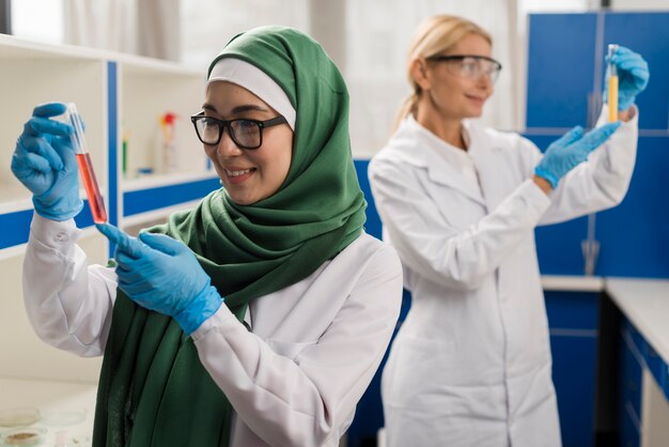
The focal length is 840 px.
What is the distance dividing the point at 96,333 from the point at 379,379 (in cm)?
238

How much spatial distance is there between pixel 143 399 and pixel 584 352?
2.63 m

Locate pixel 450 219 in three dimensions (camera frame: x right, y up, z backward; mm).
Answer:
(311, 10, -2244)

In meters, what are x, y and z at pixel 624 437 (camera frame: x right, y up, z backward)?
(1.22, -0.90, -3.52)

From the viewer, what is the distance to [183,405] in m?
1.26

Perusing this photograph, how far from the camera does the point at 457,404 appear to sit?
2.22m

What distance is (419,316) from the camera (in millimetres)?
2289

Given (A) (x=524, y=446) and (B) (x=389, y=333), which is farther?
(A) (x=524, y=446)

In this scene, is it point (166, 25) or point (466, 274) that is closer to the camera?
point (466, 274)

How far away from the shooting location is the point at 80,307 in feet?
4.21

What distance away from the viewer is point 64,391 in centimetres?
201

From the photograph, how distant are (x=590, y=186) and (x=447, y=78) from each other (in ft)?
1.71

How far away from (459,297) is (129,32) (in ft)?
6.51

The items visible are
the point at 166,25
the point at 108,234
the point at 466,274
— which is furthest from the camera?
the point at 166,25

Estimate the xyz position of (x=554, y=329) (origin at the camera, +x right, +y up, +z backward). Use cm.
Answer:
(93, -45, -354)

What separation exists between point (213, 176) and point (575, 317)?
1619 mm

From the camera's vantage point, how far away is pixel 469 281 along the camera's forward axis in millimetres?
2131

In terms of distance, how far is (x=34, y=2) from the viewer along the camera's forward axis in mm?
3084

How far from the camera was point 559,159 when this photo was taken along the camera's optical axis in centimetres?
214

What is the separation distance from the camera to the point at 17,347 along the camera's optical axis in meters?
2.03

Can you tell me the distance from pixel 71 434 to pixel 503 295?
115cm

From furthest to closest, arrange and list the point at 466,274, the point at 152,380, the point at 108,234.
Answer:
the point at 466,274 → the point at 152,380 → the point at 108,234

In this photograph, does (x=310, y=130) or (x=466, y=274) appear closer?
(x=310, y=130)
